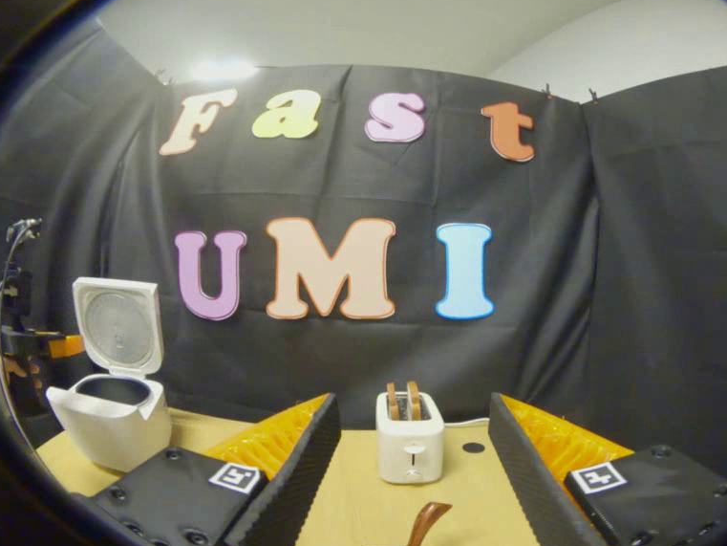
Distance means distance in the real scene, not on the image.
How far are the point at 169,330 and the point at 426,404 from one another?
2.522ft

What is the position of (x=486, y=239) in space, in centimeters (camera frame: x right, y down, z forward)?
(36.1, -11.4, 85.4)

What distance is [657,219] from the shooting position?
58.1 centimetres

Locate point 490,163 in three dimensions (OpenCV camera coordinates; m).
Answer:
(0.413, -0.426, 0.913)

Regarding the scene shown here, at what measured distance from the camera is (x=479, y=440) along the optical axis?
0.600m

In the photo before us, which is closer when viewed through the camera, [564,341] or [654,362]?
[654,362]

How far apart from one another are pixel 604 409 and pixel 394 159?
3.581ft

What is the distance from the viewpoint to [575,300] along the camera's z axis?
75.7 cm

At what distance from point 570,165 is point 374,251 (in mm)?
837

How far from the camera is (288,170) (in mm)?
864

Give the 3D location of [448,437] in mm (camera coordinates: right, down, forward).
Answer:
(187, 456, 630)

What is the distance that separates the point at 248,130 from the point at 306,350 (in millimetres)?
791

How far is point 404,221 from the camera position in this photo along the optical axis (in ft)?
2.862

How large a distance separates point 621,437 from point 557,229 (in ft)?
2.500

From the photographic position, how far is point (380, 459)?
472mm

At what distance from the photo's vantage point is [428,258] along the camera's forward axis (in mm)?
854

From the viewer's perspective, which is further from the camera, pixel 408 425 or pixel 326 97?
pixel 326 97

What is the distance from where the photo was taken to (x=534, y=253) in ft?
2.682

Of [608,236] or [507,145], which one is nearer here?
[608,236]

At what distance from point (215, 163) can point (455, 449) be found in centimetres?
110.1

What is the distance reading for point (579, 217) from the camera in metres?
0.830
